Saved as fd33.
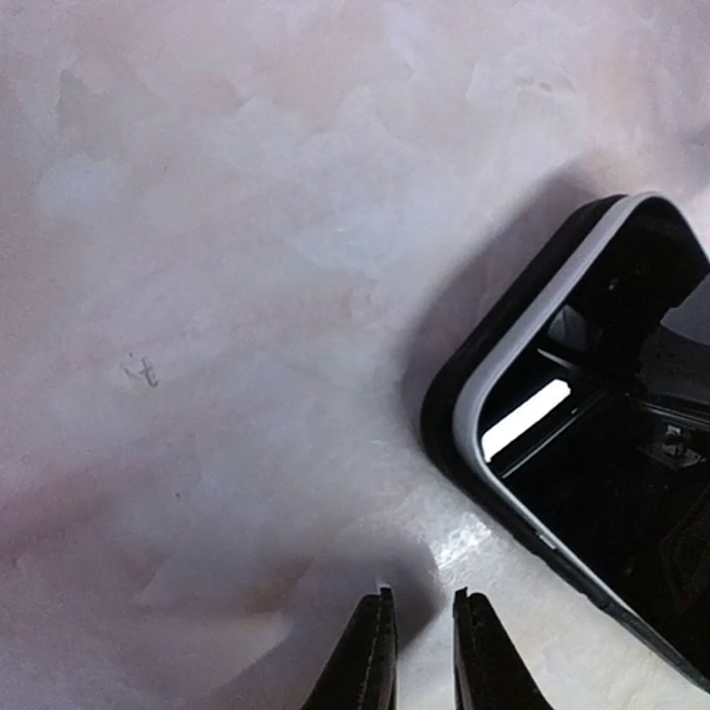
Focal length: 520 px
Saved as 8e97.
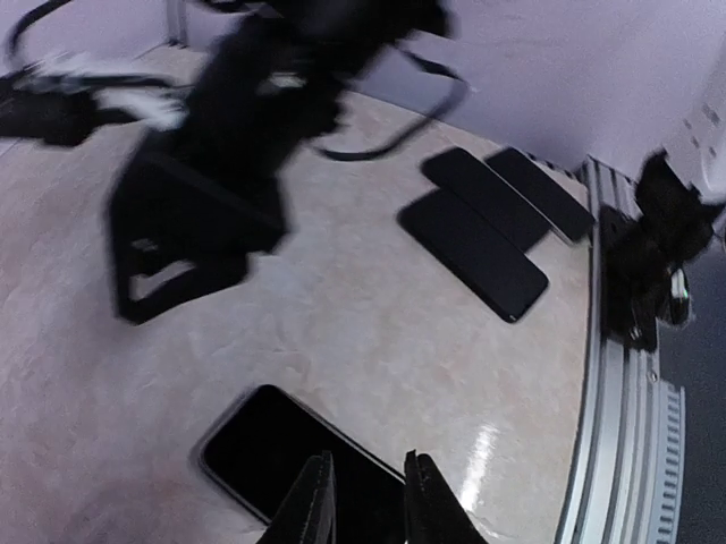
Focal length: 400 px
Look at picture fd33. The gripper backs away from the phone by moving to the left.
